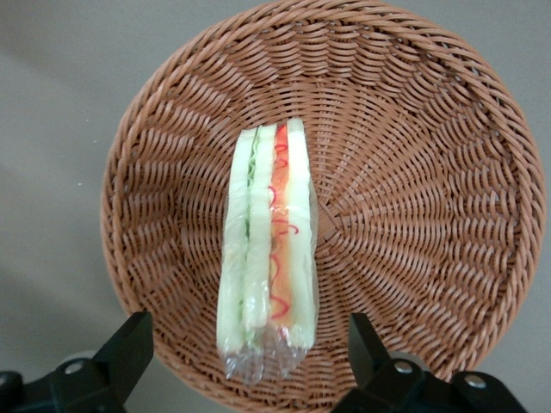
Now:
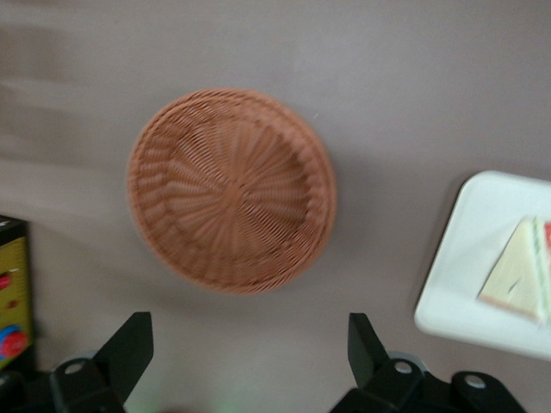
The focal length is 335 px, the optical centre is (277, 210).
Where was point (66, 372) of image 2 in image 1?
on the gripper
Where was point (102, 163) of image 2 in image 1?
[78, 74]
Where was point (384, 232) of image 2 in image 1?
[521, 372]
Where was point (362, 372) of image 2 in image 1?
on the gripper
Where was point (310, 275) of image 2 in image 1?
hidden
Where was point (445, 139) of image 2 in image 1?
out of view
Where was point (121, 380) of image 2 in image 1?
on the gripper
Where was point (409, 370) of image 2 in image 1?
on the gripper
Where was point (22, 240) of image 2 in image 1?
out of view
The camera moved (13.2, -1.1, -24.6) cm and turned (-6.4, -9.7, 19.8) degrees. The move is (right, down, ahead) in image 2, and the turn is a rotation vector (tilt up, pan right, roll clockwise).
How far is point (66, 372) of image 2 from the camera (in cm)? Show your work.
Same point in image 1: it moves with the camera, so can't triangulate
Estimated depth ≈ 10.1 cm
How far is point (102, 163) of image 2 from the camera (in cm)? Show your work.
Same point in image 1: (78, 74)
Lens distortion: small
With the camera's turn undone = (78, 74) rotated by (6.4, 9.7, -19.8) degrees = (104, 108)
Disparity in y = 108 - 163 = -55 px
Pixels from centre = 108 - 210 = -102 px
Depth = (focal length * move down - pixels from centre * move ahead) / disparity = (335 * (-1.1) - (-102) * (-24.6)) / (-55) = (-368.5 - 2509.2) / (-55) = -2877.7 / (-55) = 52.3 cm
